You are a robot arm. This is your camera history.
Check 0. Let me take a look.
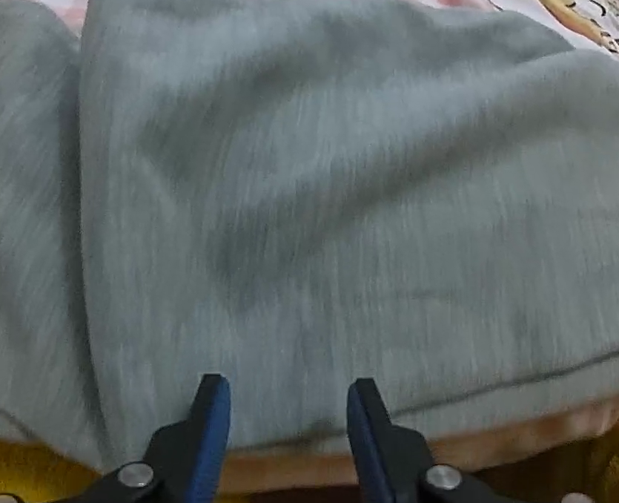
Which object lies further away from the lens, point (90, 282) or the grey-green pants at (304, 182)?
The grey-green pants at (304, 182).
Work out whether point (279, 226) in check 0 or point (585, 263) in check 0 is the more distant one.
Point (585, 263) in check 0.
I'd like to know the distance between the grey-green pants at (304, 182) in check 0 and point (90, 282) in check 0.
Roughly 3.2 inches.
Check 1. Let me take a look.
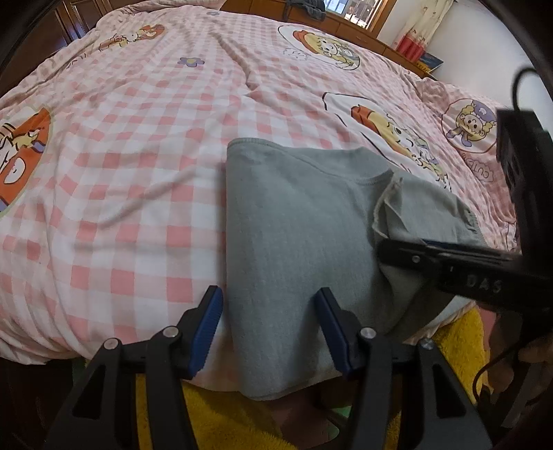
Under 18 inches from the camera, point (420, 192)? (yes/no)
Yes.
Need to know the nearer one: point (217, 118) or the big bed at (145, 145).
The big bed at (145, 145).
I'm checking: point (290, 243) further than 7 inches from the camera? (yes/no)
No.
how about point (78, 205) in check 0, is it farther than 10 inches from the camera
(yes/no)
No.
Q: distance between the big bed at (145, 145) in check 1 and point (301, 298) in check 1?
Roughly 7.1 inches.
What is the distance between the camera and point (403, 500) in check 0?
Roughly 2.9 inches.
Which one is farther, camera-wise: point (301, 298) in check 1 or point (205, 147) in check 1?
Point (205, 147) in check 1.
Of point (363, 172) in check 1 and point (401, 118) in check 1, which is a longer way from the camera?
Point (401, 118) in check 1.
